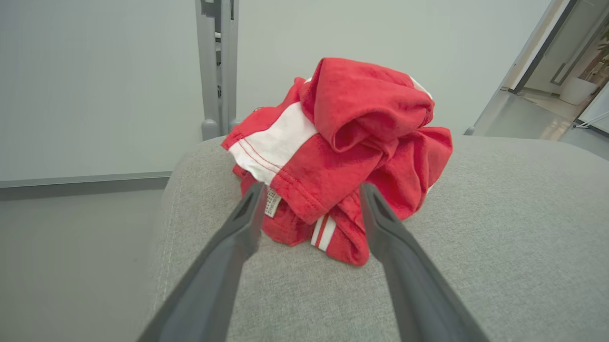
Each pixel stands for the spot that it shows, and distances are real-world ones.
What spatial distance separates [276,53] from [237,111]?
0.567 feet

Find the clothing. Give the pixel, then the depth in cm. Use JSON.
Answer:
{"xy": [342, 156], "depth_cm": 17.6}

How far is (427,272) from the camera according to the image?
2.53 inches

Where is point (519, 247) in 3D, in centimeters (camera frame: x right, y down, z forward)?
(22.1, 7.8, 23.1)

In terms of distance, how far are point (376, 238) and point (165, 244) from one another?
21.1cm

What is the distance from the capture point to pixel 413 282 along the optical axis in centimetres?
6.3

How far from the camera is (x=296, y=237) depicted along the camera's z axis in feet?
0.65

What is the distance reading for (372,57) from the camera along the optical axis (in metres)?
0.62

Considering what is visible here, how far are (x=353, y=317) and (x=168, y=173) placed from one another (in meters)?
0.65

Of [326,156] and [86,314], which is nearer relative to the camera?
[326,156]

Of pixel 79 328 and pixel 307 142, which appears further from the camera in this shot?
pixel 79 328

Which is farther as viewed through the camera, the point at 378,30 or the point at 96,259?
the point at 378,30

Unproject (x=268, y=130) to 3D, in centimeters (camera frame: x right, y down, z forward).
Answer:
(-2.9, -3.3, 19.1)

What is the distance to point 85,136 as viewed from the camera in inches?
20.40

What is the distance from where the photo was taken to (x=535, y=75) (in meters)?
3.04

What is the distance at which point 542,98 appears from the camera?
3.10m

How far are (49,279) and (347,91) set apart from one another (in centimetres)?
67.1

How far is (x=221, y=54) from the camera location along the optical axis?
51.2 centimetres
